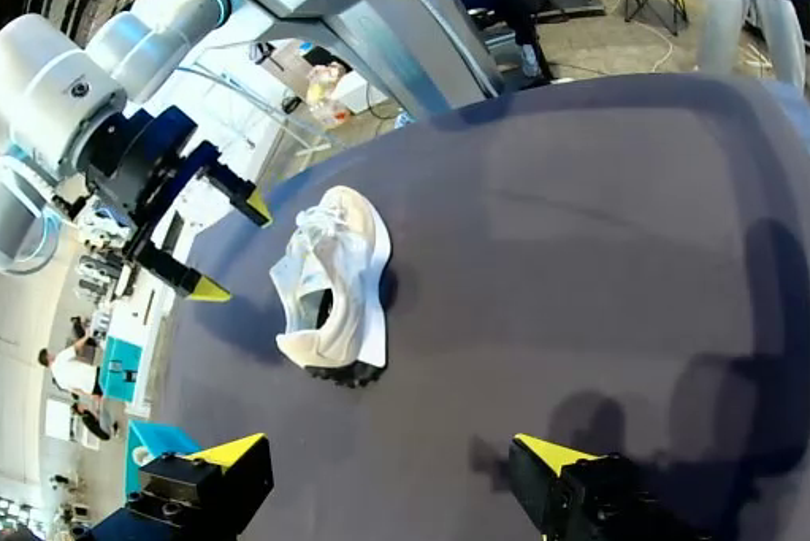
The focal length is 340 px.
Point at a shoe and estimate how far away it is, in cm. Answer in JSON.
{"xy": [325, 278], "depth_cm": 37.6}
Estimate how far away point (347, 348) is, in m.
0.36
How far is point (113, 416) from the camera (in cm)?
349.6
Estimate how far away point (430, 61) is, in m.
0.64
